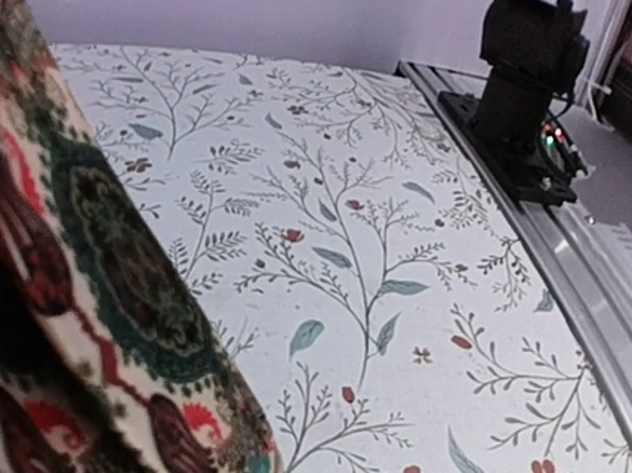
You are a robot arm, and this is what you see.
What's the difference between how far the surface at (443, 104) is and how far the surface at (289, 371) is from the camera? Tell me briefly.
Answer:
Roughly 29.3 centimetres.
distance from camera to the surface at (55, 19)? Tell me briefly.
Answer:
52.1 centimetres from the camera.
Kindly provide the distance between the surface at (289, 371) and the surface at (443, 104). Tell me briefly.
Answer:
I get 37.9 centimetres.
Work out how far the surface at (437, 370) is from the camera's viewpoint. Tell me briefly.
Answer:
I'd say 22.1 centimetres.
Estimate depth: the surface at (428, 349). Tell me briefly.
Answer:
I'd say 23.1 centimetres.
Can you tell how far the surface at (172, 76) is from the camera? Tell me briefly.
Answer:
Its depth is about 44.5 centimetres.
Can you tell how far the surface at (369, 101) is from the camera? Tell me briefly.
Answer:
The depth is 47.4 centimetres.
